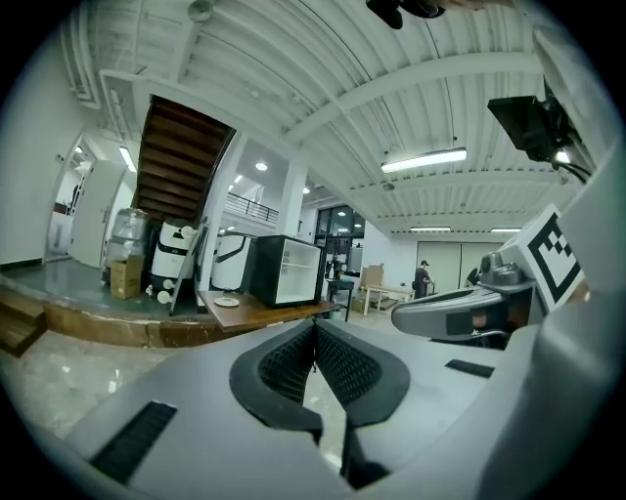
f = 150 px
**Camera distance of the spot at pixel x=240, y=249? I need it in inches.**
Relative to the camera, the spot at pixel x=240, y=249 sits at a depth of 92.9 inches.

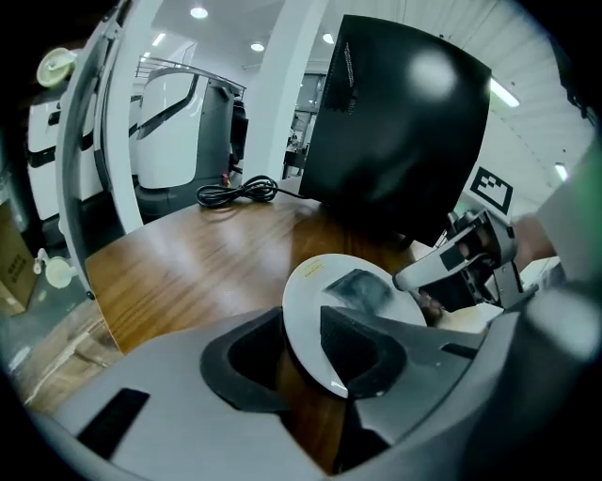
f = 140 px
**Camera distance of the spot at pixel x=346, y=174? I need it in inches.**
Relative to the camera, the spot at pixel x=346, y=174 sits at a depth of 11.1 inches.

